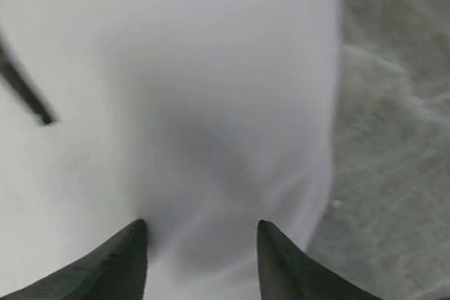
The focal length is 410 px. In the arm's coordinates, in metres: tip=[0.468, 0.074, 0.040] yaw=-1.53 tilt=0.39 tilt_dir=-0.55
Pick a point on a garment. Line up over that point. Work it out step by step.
Garment: pixel (180, 49)
Where the gripper would land: (194, 206)
Error right in the image ≈ -0.003 m
Error up in the image ≈ 0.060 m
Image right, in the arm's axes = (cos(yaw), sin(yaw)) = (cos(-1.53), sin(-1.53)) = (0.041, -0.999)
Image up, in the arm's axes = (-sin(yaw), cos(yaw)) = (0.999, 0.041)
Move = error right × image right + error up × image up = -0.003 × (0.041, -0.999) + 0.060 × (0.999, 0.041) = (0.060, 0.005) m
Target = tip + move = (0.468, 0.074) + (0.060, 0.005) = (0.528, 0.079) m
Length of the move = √(0.060² + 0.005²) = 0.060 m
Lined up before moving (within 0.02 m)? 0.060 ≥ 0.02, so no
